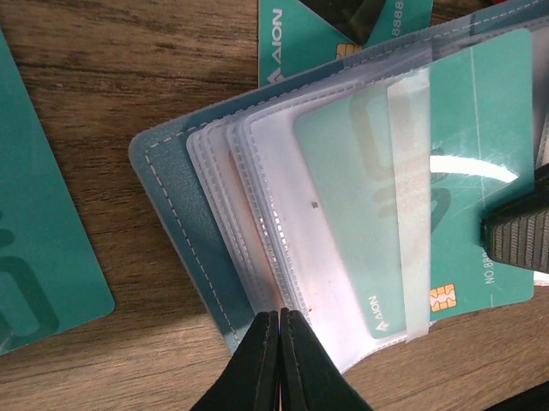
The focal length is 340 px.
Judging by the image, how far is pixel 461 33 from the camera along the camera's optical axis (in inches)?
3.42

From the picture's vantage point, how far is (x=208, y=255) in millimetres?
89

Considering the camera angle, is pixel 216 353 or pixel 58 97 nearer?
pixel 58 97

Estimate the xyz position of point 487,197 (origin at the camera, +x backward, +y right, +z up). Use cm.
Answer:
(-9.0, 5.7, 0.3)

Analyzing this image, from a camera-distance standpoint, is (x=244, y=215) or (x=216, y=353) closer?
(x=244, y=215)

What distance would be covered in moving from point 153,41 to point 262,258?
58 millimetres

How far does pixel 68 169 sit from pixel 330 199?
0.204 ft

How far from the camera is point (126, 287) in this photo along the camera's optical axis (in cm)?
8.9

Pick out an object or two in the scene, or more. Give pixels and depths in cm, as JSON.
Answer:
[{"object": "card holder", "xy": [167, 196], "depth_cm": 8.1}, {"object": "teal card", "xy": [480, 128], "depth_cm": 8.2}, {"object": "bench", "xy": [129, 59], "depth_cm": 7.2}]

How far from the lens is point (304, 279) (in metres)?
0.095

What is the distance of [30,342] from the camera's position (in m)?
0.083

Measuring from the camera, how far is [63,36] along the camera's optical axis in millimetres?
67

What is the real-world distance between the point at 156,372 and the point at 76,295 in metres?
0.036

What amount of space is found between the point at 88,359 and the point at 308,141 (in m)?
0.084

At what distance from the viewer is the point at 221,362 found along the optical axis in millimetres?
111

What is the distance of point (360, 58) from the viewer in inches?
3.31

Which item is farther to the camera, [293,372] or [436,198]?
[436,198]

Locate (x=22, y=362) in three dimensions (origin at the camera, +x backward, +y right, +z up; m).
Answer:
(-0.085, -0.065, -0.039)
